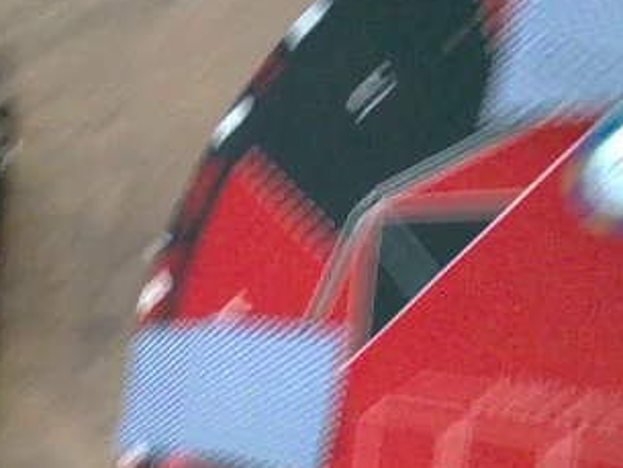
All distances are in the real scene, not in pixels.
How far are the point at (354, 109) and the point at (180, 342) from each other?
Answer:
As the crow flies, the point at (354, 109) to the point at (180, 342) is 5.4 inches.
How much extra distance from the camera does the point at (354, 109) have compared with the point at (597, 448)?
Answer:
The point at (354, 109) sits deeper in the scene than the point at (597, 448), by 3.5 inches.
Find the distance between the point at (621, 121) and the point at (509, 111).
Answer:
The point at (621, 121) and the point at (509, 111) sit about 1.7 inches from each other.
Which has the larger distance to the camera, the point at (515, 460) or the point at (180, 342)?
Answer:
Of the point at (515, 460) and the point at (180, 342), the more remote from the camera is the point at (180, 342).
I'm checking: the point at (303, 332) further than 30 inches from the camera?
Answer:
No
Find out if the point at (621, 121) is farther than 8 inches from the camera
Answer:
Yes
